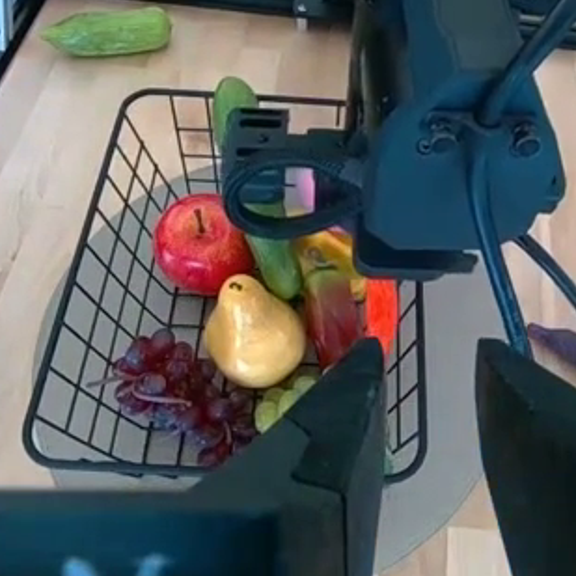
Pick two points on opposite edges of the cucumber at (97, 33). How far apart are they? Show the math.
Actual size ≈ 13.4 cm
Edges: (41, 37), (170, 29)
Size in the image = √((170 - 41)² + (37 - 29)²) = 129 px
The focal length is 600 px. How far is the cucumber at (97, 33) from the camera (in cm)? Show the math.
Distance from the camera = focal length · actual size / size in the image = 600 · 13.4 / 129 = 62.3 cm
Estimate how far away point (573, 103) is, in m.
0.666
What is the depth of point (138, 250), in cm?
53.2
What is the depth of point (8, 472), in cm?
43.1
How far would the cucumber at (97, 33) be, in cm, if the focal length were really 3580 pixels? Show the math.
Distance from the camera = focal length · actual size / size in the image = 3580 · 13.4 / 129 = 371.9 cm
